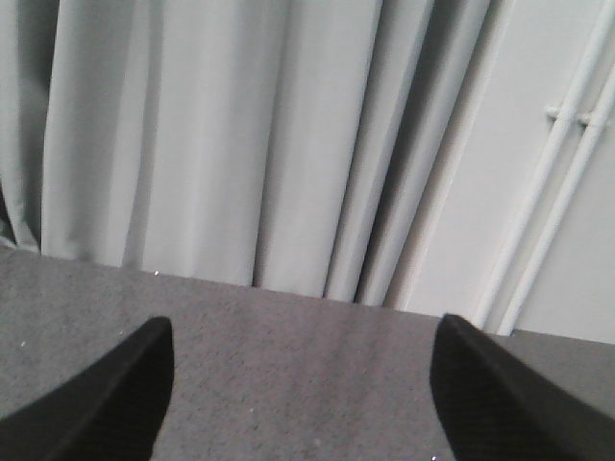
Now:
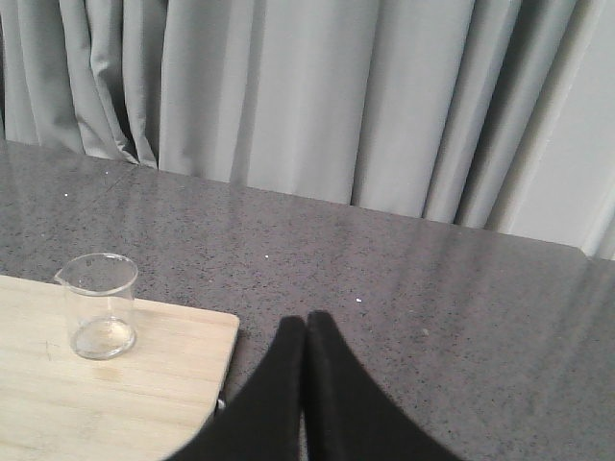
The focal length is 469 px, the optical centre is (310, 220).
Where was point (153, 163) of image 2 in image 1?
[34, 247]
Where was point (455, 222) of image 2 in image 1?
[354, 300]
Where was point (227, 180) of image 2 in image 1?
[118, 263]
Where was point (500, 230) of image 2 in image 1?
[396, 307]
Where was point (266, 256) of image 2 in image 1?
hidden
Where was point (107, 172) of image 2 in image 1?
out of view
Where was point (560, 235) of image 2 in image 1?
[451, 311]
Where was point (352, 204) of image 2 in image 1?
[253, 285]
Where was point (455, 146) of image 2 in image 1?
[351, 230]
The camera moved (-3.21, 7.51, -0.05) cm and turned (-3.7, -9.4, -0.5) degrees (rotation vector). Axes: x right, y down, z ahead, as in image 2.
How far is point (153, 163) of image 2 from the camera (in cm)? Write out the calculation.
In image 1: (34, 247)
Lens distortion: small
Without the rotation = (34, 247) rotated by (3.7, 9.4, 0.5) degrees = (129, 214)
Disparity in y = 214 - 163 = 51 px
Pixels from centre = 214 - 220 = -6 px
Depth = (focal length * move down - pixels from centre * move ahead) / disparity = (469 * 7.51 - (-6) * (-0.05)) / 51 = (3522.19 - 0.3) / 51 = 3521.89 / 51 = 69.1 cm
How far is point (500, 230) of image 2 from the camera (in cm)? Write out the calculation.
In image 1: (396, 307)
Lens distortion: small
Without the rotation = (396, 307) rotated by (3.7, 9.4, 0.5) degrees = (477, 280)
Disparity in y = 280 - 230 = 50 px
Pixels from centre = 280 - 220 = 60 px
Depth = (focal length * move down - pixels from centre * move ahead) / disparity = (469 * 7.51 - 60 * (-0.05)) / 50 = (3522.19 - (-3)) / 50 = 3525.19 / 50 = 70.5 cm
